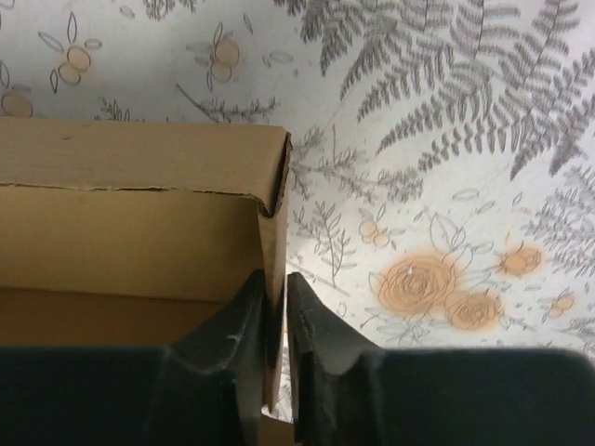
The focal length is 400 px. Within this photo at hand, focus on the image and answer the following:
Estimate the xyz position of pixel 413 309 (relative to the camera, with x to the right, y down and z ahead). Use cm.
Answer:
(6.6, 5.0, 23.4)

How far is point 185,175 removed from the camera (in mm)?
104

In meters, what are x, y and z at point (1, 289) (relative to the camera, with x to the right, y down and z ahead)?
(-0.138, 0.031, 0.179)

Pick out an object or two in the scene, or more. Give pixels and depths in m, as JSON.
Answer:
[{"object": "box", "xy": [67, 223], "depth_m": 0.162}]

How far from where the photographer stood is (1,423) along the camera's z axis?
29 mm

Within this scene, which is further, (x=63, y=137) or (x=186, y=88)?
(x=186, y=88)

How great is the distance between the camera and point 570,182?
0.199m

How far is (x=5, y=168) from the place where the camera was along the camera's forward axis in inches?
4.05

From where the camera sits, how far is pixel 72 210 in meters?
0.159

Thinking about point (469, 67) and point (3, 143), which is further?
point (469, 67)

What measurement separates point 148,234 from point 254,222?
0.147ft

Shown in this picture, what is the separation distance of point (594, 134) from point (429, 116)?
77 mm

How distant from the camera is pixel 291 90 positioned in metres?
0.171

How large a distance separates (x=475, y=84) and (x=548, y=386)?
0.168 meters

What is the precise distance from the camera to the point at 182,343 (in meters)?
0.080

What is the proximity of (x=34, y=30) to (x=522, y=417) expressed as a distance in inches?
7.71

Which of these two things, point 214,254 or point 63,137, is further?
point 214,254

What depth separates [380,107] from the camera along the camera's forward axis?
17.6 centimetres
